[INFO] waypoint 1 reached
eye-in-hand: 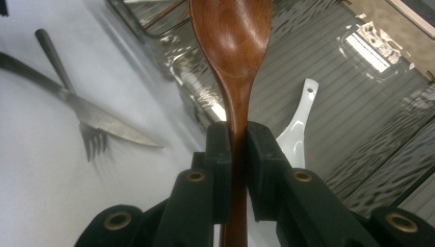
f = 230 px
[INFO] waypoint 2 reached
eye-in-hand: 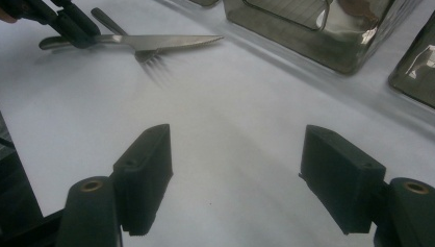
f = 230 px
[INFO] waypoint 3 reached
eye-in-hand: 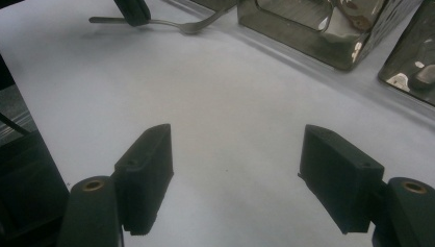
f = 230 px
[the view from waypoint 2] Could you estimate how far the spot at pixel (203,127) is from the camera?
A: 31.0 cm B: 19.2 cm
B: 19.2 cm
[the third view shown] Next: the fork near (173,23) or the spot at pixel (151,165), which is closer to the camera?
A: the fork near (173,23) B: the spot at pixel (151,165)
B: the spot at pixel (151,165)
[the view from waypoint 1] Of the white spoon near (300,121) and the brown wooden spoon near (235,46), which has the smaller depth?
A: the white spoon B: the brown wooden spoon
B: the brown wooden spoon
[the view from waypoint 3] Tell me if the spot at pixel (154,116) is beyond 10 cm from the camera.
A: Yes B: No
A: Yes
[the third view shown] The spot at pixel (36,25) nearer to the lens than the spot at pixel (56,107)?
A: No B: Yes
A: No
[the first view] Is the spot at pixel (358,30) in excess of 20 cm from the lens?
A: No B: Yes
B: Yes
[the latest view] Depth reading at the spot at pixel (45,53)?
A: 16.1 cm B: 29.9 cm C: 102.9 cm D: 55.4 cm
B: 29.9 cm
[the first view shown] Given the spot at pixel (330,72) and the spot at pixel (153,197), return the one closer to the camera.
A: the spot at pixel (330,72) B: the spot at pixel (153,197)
B: the spot at pixel (153,197)
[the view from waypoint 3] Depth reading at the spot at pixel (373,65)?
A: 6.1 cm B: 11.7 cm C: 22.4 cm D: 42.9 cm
C: 22.4 cm
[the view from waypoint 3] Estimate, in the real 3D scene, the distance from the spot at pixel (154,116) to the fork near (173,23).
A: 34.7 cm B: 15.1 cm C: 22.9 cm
B: 15.1 cm
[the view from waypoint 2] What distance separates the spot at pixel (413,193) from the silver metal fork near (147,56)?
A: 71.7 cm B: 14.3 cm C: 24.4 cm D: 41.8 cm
C: 24.4 cm
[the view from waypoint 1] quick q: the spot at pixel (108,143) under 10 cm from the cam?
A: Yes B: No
B: No
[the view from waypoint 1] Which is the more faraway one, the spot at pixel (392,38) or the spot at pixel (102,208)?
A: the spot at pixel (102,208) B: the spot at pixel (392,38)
B: the spot at pixel (392,38)
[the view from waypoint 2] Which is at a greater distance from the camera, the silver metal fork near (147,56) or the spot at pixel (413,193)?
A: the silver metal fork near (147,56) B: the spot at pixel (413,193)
A: the silver metal fork near (147,56)
